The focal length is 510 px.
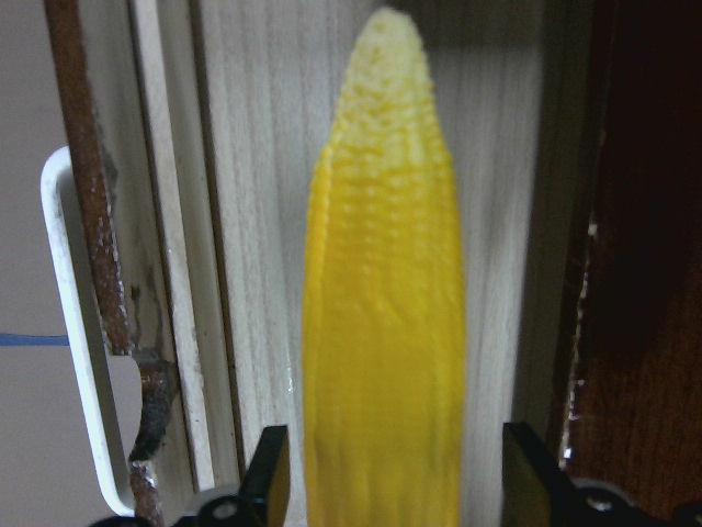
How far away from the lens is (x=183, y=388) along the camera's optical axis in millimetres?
192

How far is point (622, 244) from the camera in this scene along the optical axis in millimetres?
138

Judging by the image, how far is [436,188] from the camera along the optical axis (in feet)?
0.492

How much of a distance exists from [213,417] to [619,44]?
0.604 ft

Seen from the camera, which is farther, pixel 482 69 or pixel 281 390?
pixel 281 390

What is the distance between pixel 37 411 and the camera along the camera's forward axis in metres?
0.372

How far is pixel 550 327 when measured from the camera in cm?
16.5

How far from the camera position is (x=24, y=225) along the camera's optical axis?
1.096ft

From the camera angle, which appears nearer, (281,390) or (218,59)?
(218,59)

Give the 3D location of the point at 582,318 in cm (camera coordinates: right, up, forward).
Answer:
(6.5, -1.5, 14.4)

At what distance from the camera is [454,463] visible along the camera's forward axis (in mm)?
157

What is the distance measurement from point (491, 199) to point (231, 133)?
0.094 metres

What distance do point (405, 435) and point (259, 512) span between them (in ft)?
0.174

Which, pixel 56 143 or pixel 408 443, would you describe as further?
pixel 56 143

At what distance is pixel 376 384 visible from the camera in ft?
0.485

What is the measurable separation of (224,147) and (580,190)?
113 mm

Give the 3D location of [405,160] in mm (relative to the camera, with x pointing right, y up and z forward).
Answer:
(15, 30, 147)

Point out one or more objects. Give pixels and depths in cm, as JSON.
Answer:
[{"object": "corn", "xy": [384, 328], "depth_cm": 14.8}]
